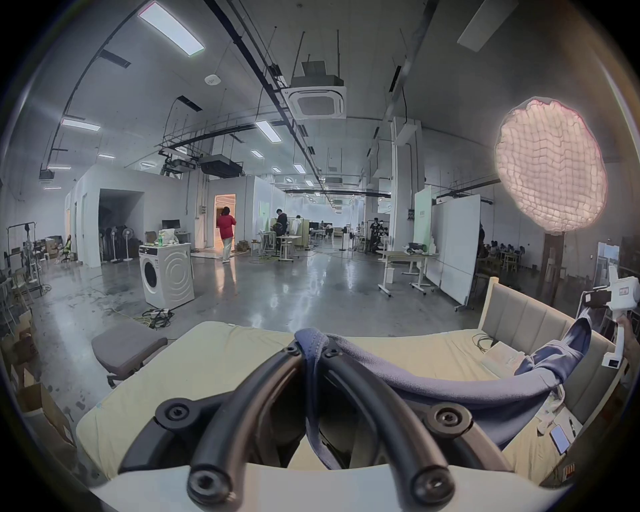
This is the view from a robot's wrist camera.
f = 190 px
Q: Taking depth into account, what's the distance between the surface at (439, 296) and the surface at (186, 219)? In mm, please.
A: The surface at (186, 219) lies at a distance from the surface at (439, 296) of about 8487 mm.
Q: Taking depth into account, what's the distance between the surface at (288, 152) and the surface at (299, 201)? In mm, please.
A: The surface at (299, 201) lies at a distance from the surface at (288, 152) of about 2101 mm.
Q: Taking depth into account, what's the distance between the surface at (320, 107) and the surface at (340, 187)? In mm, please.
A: The surface at (340, 187) lies at a distance from the surface at (320, 107) of about 4769 mm.
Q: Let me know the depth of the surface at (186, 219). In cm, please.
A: From where the picture was taken, the surface at (186, 219) is about 626.0 cm away.
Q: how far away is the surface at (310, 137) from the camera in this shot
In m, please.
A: From the lens, the surface at (310, 137) is about 6.749 m away.
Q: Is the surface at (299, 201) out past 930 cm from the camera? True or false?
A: False
